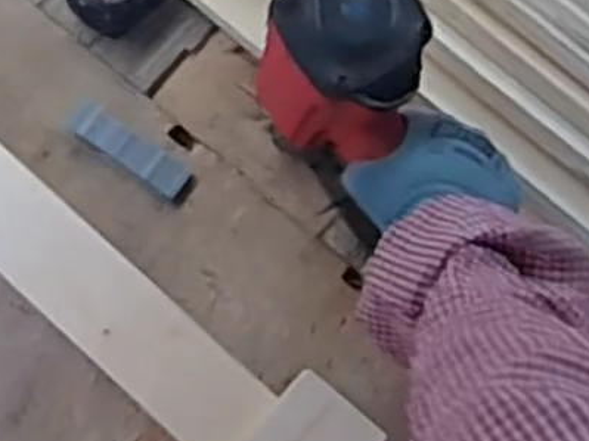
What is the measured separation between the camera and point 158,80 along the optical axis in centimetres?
82.7

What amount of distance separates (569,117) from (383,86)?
25.5 centimetres

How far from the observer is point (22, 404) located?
75.6cm

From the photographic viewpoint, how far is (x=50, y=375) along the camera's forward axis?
2.501 feet

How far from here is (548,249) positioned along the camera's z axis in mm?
546

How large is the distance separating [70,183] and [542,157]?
1.164 feet

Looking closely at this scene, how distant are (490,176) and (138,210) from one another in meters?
0.295

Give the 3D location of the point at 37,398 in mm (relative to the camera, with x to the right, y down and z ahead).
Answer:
(-194, 134, 757)

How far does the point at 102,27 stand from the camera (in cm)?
81.9

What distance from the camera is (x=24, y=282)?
734 mm

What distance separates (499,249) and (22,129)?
0.413 meters

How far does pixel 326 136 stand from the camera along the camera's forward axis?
693 millimetres

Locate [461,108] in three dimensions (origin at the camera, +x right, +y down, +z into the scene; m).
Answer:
(0.120, -0.081, 0.796)

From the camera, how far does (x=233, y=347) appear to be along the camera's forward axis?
0.784m

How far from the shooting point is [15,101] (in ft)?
2.645

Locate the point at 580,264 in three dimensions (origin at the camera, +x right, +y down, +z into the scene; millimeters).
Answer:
(143, 24, 544)
